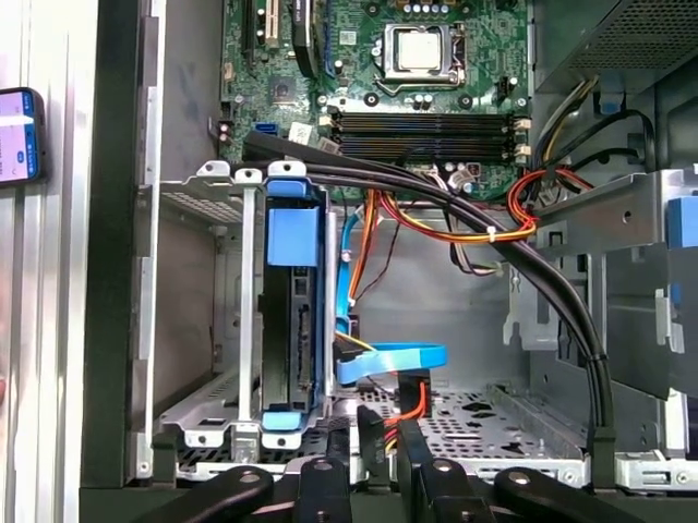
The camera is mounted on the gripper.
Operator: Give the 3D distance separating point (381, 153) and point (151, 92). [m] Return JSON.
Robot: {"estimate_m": 0.183}
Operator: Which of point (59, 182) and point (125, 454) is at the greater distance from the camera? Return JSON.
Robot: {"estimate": "point (59, 182)"}
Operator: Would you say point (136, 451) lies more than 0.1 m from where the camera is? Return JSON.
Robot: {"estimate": true}
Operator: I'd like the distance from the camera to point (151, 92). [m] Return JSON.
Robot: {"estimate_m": 0.189}
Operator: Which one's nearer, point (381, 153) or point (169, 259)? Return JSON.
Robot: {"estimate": "point (169, 259)"}
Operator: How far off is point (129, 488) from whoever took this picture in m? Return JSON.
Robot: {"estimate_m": 0.176}
